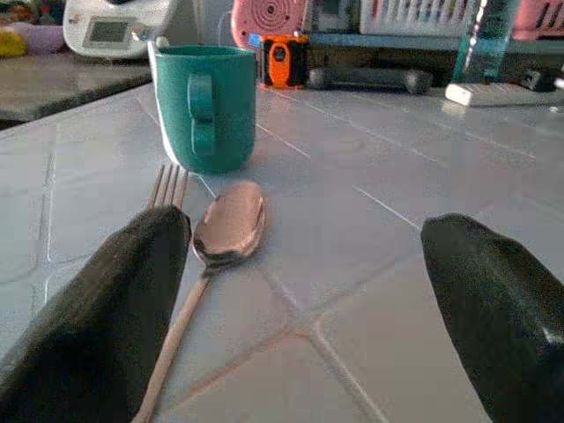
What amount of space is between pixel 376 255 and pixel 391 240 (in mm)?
20

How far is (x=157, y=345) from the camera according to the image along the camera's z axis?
78 millimetres

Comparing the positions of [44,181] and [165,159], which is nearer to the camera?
[44,181]

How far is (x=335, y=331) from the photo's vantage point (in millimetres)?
157

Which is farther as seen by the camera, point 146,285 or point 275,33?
point 275,33

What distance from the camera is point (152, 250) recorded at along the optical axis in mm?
76

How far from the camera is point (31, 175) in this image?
0.294 meters

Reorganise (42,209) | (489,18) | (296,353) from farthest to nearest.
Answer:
(489,18), (42,209), (296,353)

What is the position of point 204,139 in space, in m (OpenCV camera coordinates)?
(-0.051, -0.044, 0.237)

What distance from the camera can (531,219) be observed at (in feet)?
0.801

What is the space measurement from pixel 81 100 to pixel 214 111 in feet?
1.390

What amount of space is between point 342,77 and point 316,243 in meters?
0.453

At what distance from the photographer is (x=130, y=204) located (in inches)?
9.90

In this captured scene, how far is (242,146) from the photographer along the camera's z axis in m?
0.282

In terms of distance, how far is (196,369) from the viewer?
5.49 inches

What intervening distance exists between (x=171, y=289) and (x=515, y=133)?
46.0cm

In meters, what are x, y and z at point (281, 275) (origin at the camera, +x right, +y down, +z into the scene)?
(0.000, 0.037, 0.190)

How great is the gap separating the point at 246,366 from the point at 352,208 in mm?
143

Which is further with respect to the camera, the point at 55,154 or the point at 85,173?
the point at 55,154

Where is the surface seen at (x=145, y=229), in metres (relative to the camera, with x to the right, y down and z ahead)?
(-0.030, 0.005, 0.080)

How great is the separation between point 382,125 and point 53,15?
1.083m

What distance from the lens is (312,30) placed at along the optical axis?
680 millimetres

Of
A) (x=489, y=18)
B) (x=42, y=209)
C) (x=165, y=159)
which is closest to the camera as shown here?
(x=42, y=209)
